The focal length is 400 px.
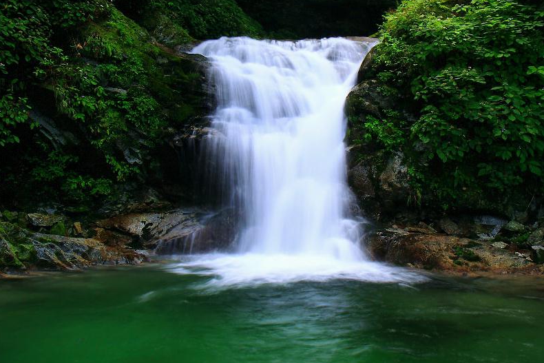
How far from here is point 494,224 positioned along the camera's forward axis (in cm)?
673

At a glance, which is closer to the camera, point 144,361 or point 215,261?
point 144,361

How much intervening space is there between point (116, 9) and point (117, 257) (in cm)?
608

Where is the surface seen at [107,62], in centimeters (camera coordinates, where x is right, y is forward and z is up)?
(-327, 809, 237)

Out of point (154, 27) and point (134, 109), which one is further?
point (154, 27)

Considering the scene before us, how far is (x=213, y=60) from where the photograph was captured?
958 cm

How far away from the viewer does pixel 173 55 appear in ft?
29.6

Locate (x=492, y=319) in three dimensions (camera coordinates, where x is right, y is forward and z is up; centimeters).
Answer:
(200, 359, -126)

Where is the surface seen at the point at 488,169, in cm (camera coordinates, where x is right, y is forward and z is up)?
(367, 670, 21)

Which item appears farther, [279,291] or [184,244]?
[184,244]

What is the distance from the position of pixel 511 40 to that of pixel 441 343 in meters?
5.66

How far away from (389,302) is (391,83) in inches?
191

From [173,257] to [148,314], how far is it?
9.67 ft

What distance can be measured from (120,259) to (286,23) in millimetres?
13086

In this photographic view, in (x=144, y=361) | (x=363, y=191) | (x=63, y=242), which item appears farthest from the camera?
(x=363, y=191)

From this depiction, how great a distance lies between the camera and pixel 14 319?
3660 millimetres

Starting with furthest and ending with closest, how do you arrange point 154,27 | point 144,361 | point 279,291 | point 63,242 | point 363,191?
point 154,27 → point 363,191 → point 63,242 → point 279,291 → point 144,361

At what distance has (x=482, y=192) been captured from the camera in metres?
6.79

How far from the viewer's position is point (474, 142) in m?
6.59

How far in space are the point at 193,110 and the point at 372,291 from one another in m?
5.54

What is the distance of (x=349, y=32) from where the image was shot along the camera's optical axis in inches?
670

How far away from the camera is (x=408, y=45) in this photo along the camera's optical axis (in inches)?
296

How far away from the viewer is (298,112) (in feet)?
29.7
